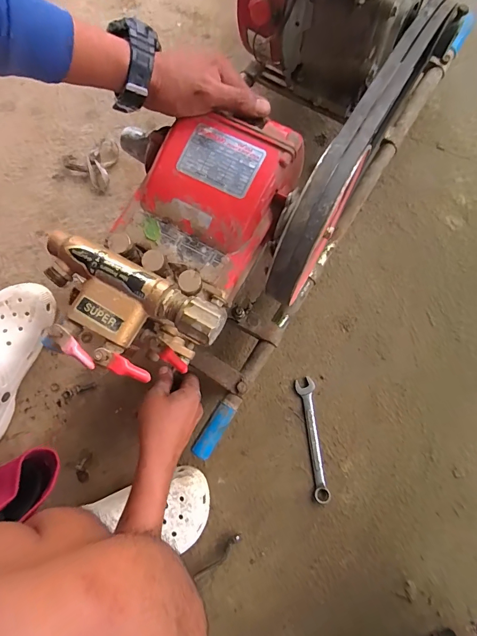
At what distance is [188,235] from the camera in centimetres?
37.7

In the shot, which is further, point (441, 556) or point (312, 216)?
point (441, 556)

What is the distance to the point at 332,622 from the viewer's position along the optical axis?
503 millimetres

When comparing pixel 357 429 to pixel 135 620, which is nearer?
pixel 135 620

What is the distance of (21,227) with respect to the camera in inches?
24.96

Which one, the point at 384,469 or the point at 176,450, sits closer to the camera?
the point at 176,450

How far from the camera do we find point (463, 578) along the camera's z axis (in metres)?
0.503

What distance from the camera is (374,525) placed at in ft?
1.710

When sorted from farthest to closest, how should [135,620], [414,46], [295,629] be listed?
[295,629] > [414,46] > [135,620]

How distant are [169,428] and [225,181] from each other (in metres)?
0.287

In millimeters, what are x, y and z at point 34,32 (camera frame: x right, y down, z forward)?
(-162, -227, 283)

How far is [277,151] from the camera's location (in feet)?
1.172

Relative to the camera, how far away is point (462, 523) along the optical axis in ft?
1.681

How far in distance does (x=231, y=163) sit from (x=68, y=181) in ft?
1.433

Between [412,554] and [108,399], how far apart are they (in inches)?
20.21

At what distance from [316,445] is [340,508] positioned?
0.304ft

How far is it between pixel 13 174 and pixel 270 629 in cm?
86.8

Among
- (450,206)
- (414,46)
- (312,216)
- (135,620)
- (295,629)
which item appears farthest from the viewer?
(450,206)

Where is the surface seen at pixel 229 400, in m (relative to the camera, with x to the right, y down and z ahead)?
(-0.013, 0.113, 0.487)

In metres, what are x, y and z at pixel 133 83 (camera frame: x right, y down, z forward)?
(-0.100, -0.223, 0.338)

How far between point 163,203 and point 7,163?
1.618ft

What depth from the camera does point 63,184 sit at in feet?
2.157

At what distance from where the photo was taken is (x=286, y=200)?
36.4 cm
